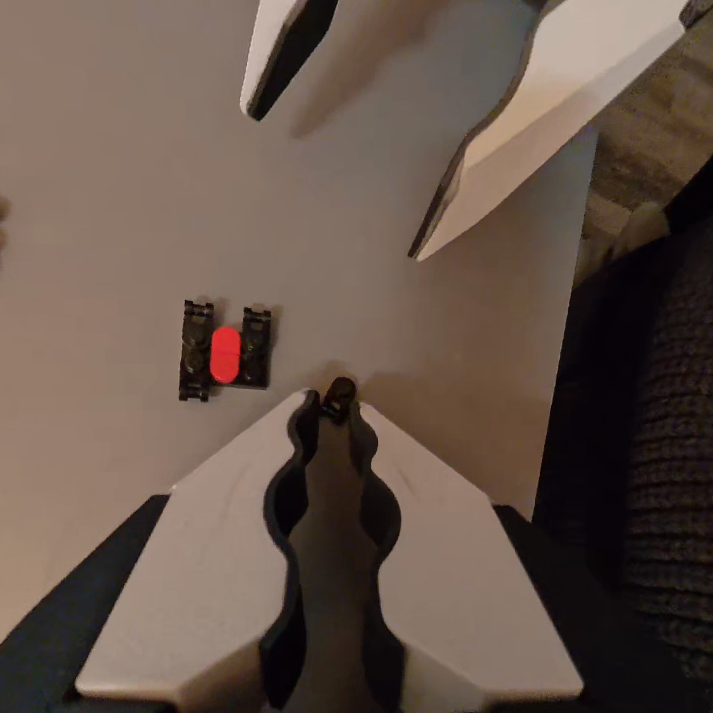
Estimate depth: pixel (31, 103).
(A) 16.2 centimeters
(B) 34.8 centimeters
A

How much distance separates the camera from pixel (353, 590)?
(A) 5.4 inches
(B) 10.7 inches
A

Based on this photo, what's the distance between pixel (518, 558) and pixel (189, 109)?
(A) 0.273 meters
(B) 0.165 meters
B

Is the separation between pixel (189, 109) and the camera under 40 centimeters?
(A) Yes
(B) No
A

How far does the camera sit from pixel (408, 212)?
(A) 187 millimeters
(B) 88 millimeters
A

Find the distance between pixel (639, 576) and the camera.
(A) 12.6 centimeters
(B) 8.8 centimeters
A

